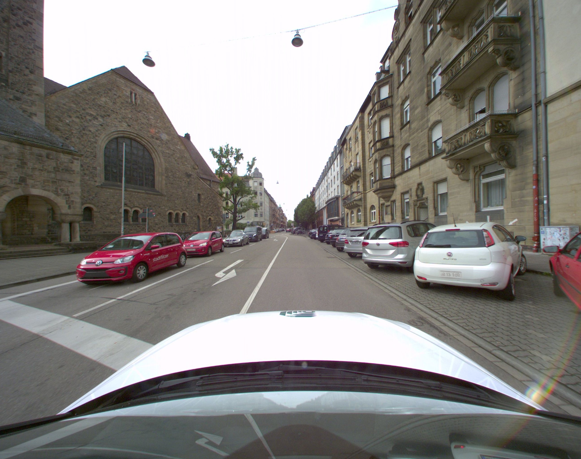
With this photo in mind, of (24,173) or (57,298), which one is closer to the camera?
(57,298)

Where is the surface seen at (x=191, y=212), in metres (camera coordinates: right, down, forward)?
(-15.02, -2.27, 31.56)

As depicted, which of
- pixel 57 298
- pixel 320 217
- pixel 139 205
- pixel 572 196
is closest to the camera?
pixel 57 298

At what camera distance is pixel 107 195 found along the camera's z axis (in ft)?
73.9

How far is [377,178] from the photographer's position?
2103 centimetres

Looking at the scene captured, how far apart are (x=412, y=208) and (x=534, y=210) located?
8408mm

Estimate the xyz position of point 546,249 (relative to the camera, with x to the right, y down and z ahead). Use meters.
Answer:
(4.43, 0.37, 3.82)

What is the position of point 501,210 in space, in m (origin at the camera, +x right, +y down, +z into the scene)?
(8.94, -0.76, 9.39)

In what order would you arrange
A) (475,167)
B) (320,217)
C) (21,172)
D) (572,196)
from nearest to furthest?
(572,196)
(475,167)
(21,172)
(320,217)

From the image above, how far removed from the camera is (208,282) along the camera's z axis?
6402mm

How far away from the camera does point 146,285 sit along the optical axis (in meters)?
6.16

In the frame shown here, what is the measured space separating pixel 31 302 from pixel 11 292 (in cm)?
196

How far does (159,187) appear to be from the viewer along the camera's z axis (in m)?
27.8

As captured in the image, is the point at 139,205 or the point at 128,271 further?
the point at 139,205

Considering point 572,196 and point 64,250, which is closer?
point 572,196

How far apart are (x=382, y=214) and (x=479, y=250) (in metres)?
19.0

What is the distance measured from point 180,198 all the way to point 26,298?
2718 cm

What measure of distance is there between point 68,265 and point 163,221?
19.4 metres

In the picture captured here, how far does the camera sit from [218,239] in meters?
14.1

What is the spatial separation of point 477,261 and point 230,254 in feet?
37.6

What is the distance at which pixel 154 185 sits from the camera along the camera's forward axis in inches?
1087

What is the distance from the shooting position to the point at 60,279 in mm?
7658

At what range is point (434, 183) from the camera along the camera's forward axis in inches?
547
